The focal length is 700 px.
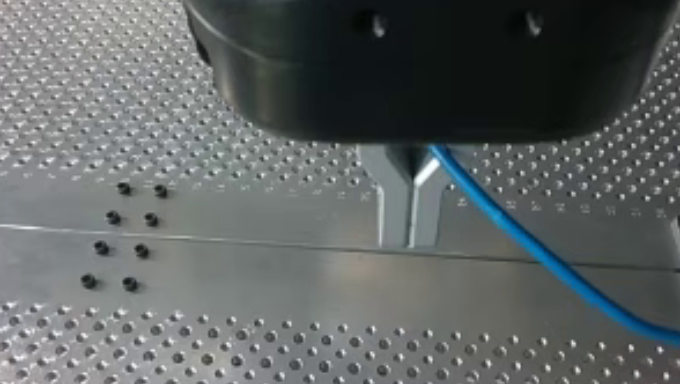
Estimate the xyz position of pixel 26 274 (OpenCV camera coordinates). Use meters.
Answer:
(-0.231, 0.061, 0.526)

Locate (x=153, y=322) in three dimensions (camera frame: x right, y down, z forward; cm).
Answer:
(-13.1, 9.2, 50.0)

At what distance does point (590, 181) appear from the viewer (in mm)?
587

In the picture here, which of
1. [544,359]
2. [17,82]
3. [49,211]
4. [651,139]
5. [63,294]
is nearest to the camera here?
[544,359]

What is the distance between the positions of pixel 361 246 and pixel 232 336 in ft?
0.396

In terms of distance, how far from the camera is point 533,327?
0.497 m

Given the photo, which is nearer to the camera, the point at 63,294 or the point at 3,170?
the point at 63,294

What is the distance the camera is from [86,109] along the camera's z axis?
0.644m

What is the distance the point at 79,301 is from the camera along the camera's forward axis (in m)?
0.511

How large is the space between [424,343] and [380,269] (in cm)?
6.9

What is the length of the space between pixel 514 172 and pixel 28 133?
42.3 centimetres

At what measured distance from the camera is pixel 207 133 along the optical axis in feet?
2.050

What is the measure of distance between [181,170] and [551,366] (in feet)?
1.089

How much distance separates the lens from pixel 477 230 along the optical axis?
554 millimetres

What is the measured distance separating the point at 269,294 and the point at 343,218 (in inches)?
3.53

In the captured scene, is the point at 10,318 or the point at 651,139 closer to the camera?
the point at 10,318

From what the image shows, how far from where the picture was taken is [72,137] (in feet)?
2.035

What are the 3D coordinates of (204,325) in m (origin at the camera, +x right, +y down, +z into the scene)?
(-0.095, 0.094, 0.498)

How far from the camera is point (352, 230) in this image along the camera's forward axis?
1.817 ft

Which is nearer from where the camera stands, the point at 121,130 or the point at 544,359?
the point at 544,359

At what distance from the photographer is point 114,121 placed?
0.633 metres

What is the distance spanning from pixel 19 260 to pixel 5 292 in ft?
0.094

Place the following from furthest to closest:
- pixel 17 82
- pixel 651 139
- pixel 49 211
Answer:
pixel 17 82 > pixel 651 139 > pixel 49 211
